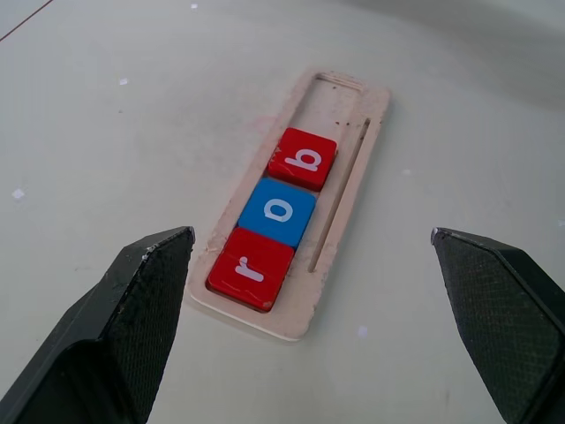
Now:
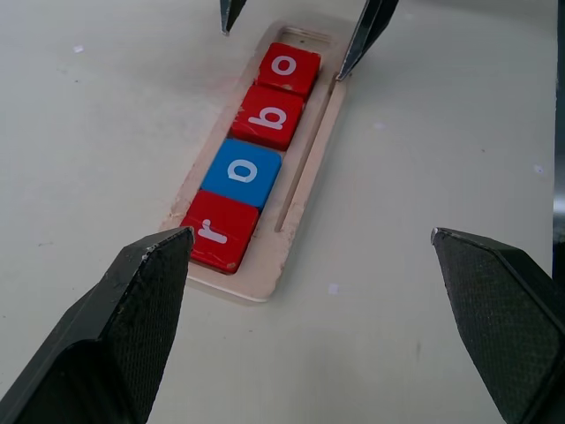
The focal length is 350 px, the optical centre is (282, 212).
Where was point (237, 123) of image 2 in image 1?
[273, 162]
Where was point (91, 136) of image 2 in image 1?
[131, 167]
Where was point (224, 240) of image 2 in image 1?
[260, 278]
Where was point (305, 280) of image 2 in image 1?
[336, 322]
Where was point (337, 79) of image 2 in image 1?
[368, 126]
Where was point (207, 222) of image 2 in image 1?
[244, 259]
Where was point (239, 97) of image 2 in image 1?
[275, 138]
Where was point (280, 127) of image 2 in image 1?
[315, 169]
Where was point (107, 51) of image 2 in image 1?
[149, 86]
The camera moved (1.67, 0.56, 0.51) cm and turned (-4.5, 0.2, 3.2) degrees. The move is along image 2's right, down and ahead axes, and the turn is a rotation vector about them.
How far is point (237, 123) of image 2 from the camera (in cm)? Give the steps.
Same point in image 1: (273, 162)
Lens distortion: small
Corrected for the turn = (273, 162) rotated by (4.5, -0.2, -3.2) degrees = (268, 134)
Shift in x = 268 - 237 = 31 px
Pixels from centre = 268 - 282 = -14 px
Depth = (focal length * move right - pixels from centre * move ahead) / shift = (350 * 1.67 - (-14) * 0.51) / 31 = (584.5 - (-7.14)) / 31 = 591.64 / 31 = 19.1 cm
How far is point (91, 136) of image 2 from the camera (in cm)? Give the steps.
Same point in image 1: (131, 167)
Lens distortion: small
Corrected for the turn = (131, 167) rotated by (4.5, -0.2, -3.2) degrees = (125, 147)
Shift in x = 125 - 91 = 34 px
Pixels from centre = 125 - 282 = -157 px
Depth = (focal length * move right - pixels from centre * move ahead) / shift = (350 * 1.67 - (-157) * 0.51) / 34 = (584.5 - (-80.07)) / 34 = 664.57 / 34 = 19.5 cm
